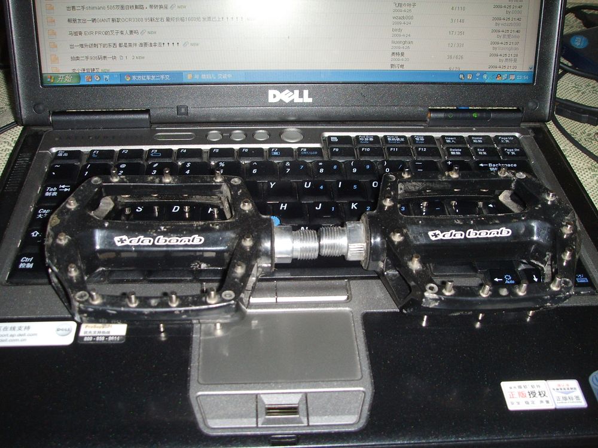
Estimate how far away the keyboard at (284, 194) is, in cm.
36.6
